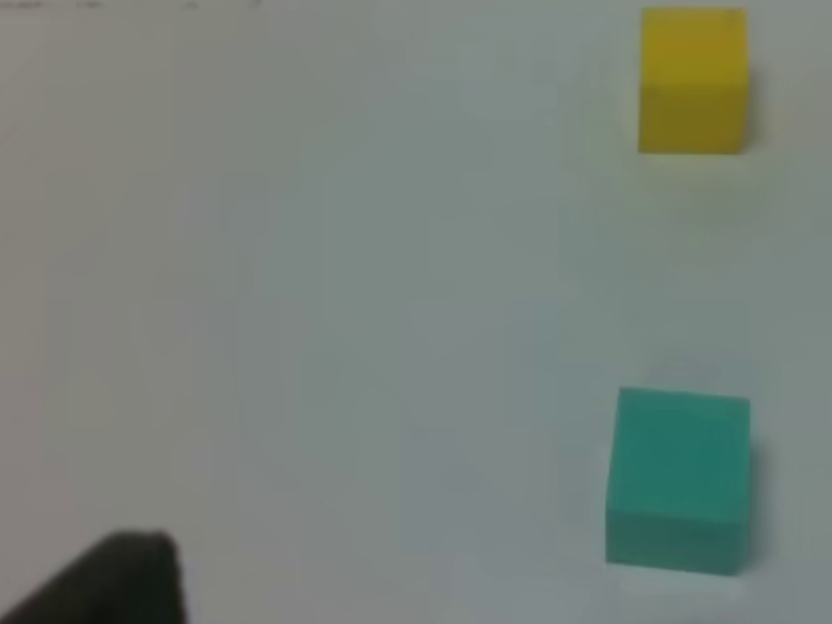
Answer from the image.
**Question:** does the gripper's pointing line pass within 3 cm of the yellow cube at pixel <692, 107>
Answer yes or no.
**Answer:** no

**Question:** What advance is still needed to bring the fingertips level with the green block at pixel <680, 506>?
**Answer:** about 18 cm

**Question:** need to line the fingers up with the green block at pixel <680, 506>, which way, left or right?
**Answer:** right

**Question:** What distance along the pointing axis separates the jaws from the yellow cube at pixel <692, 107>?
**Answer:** about 33 cm

